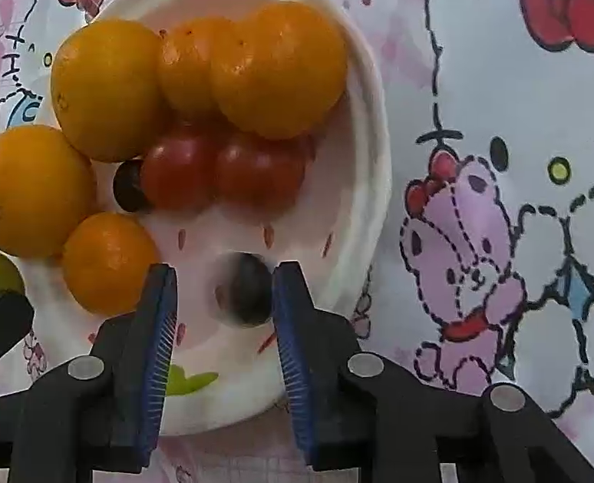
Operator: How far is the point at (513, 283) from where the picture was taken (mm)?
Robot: 129 mm, roughly.
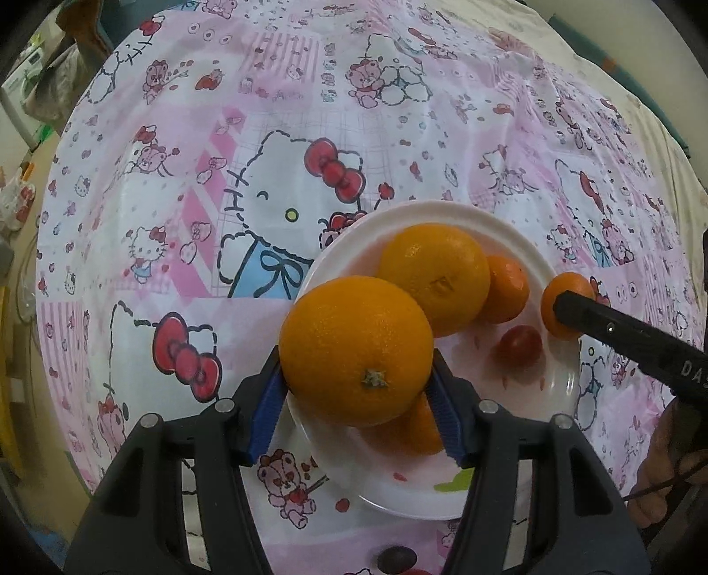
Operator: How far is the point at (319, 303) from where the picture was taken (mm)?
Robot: 96 mm, roughly.
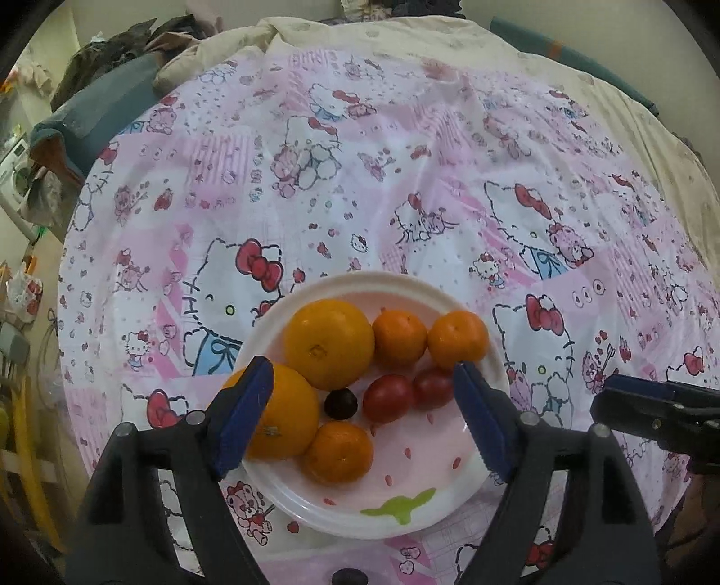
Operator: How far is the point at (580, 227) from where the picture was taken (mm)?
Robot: 254 mm, roughly.
